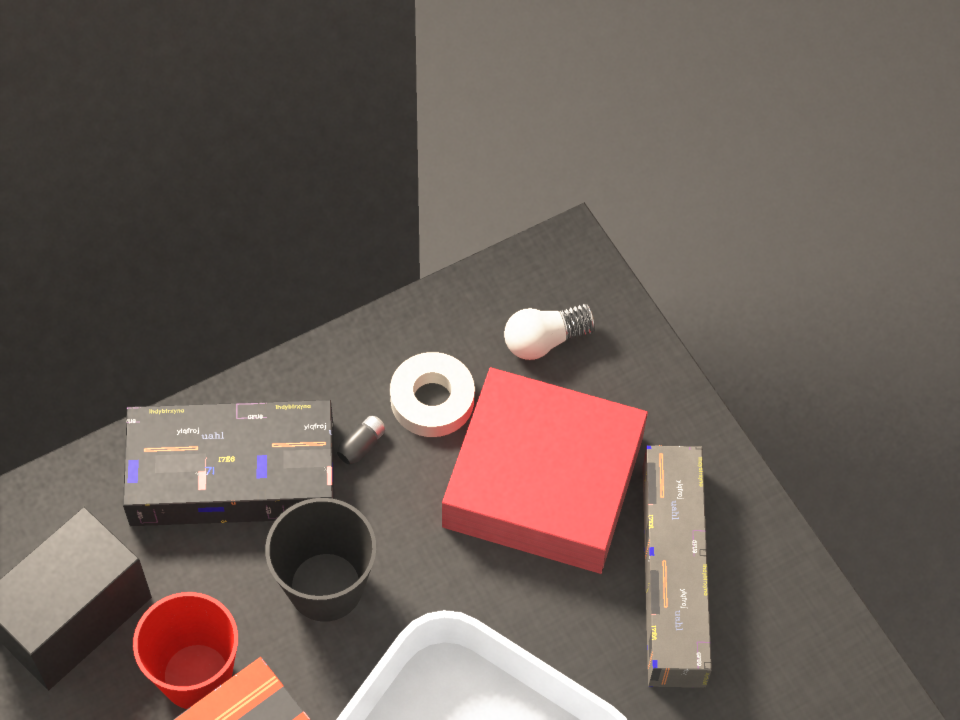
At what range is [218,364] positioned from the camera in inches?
92.66

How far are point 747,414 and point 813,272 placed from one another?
0.236 metres

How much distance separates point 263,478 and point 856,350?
3.944ft

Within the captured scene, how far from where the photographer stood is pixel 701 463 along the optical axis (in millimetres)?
1587

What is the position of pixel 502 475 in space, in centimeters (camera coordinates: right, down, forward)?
(1.8, 9.1, 157.1)

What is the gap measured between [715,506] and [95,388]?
0.901 metres

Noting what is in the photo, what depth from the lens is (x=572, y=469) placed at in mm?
1574

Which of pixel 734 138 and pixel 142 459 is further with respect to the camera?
pixel 734 138

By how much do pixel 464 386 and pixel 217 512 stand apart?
0.228 m

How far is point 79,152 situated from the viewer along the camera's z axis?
189.5 centimetres

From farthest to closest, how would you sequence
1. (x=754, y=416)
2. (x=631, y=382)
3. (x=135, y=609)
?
1. (x=754, y=416)
2. (x=631, y=382)
3. (x=135, y=609)

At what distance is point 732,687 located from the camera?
1.538 m

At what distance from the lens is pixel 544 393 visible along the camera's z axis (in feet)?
5.273

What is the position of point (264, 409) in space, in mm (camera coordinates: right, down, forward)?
(-174, 40, 1604)

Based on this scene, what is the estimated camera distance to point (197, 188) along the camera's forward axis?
204.3 cm

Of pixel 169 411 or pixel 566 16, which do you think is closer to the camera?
pixel 169 411

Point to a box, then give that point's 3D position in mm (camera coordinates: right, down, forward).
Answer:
(226, 461), at (-202, 81, 1580)

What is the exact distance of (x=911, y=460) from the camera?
2497 millimetres
